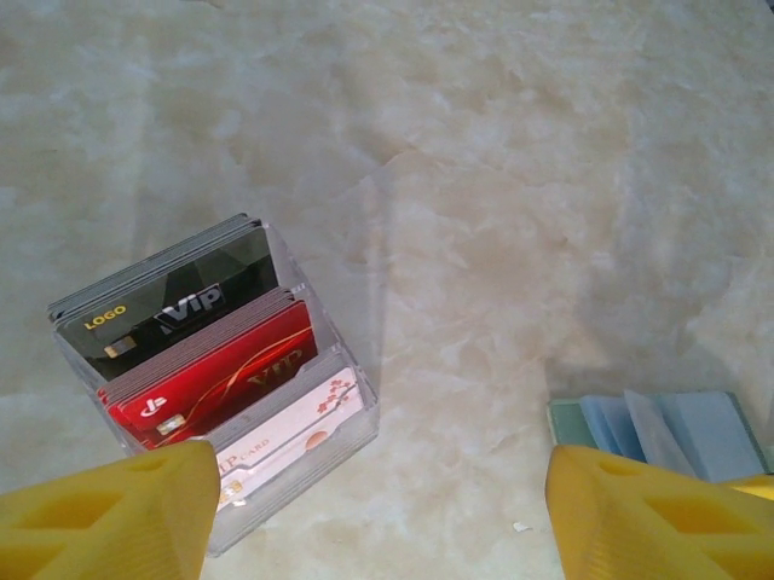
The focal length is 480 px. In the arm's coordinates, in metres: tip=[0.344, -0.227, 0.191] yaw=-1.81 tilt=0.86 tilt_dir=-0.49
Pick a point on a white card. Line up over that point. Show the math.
White card: at (289, 433)
Going straight down, the gripper lands at: (290, 471)
Error right in the image ~ -0.004 m
Error up in the image ~ 0.017 m
Image right, in the arm's axes = (cos(yaw), sin(yaw)) = (cos(-1.81), sin(-1.81)) = (-0.237, -0.972)
Image up, in the arm's axes = (-sin(yaw), cos(yaw)) = (0.972, -0.237)
Move = error right * image right + error up * image up = -0.004 * (-0.237, -0.972) + 0.017 * (0.972, -0.237) = (0.017, 0.000) m
Target = tip + move = (0.344, -0.227) + (0.017, 0.000) = (0.361, -0.227) m
Length of the move = sqrt(0.017**2 + 0.000**2) = 0.017 m
Already lined up (within 0.02 m)? 0.017 < 0.02, so yes
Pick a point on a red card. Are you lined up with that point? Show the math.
Red card: at (224, 381)
Going straight down, the gripper lands at: (290, 471)
Error right in the image ~ -0.036 m
Error up in the image ~ 0.038 m
Image right, in the arm's axes = (cos(yaw), sin(yaw)) = (cos(-1.81), sin(-1.81)) = (-0.237, -0.972)
Image up, in the arm's axes = (-sin(yaw), cos(yaw)) = (0.972, -0.237)
Move = error right * image right + error up * image up = -0.036 * (-0.237, -0.972) + 0.038 * (0.972, -0.237) = (0.045, 0.026) m
Target = tip + move = (0.344, -0.227) + (0.045, 0.026) = (0.389, -0.201) m
Length of the move = sqrt(0.045**2 + 0.026**2) = 0.052 m
Lined up (within 0.02 m)? 0.052 >= 0.02, so no
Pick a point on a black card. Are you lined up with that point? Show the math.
Black card: at (169, 309)
Going straight down, the gripper lands at: (290, 471)
Error right in the image ~ -0.062 m
Error up in the image ~ 0.064 m
Image right, in the arm's axes = (cos(yaw), sin(yaw)) = (cos(-1.81), sin(-1.81)) = (-0.237, -0.972)
Image up, in the arm's axes = (-sin(yaw), cos(yaw)) = (0.972, -0.237)
Move = error right * image right + error up * image up = -0.062 * (-0.237, -0.972) + 0.064 * (0.972, -0.237) = (0.077, 0.045) m
Target = tip + move = (0.344, -0.227) + (0.077, 0.045) = (0.421, -0.182) m
Length of the move = sqrt(0.077**2 + 0.045**2) = 0.089 m
Lined up (within 0.02 m)? 0.089 >= 0.02, so no
